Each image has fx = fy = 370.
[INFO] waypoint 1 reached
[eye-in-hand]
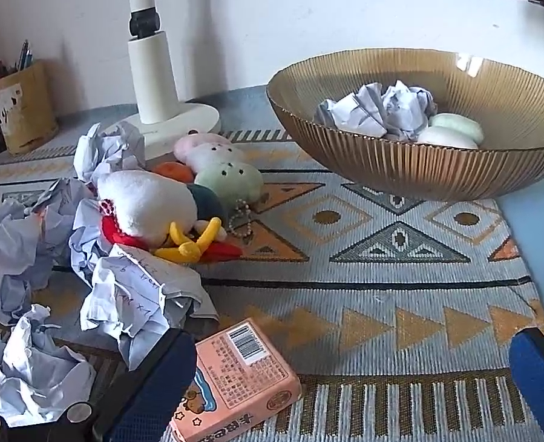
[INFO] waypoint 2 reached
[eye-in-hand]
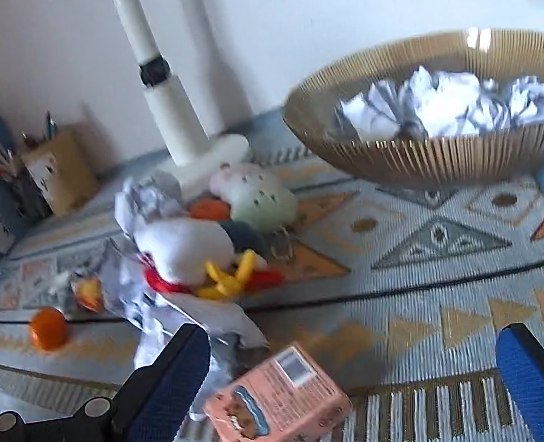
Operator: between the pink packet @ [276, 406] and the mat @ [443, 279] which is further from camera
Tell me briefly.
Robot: The mat, by depth.
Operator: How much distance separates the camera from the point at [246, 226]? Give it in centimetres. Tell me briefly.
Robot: It's roughly 24.8 cm from the lens.
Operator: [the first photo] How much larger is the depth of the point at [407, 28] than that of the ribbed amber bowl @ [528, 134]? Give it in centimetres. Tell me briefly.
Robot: Around 9.1 cm, I think.
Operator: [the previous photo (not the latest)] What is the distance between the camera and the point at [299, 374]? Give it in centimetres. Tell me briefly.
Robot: The camera is 16.5 cm from the point at [299, 374].
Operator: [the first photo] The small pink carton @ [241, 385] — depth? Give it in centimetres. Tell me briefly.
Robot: 14.4 cm, roughly.
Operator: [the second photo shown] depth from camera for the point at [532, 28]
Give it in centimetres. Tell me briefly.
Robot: The camera is 31.8 cm from the point at [532, 28].
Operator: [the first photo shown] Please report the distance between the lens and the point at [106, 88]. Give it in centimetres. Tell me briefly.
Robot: About 48.9 cm.
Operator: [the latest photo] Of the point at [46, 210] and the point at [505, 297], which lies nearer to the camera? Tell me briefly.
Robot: The point at [505, 297] is closer to the camera.
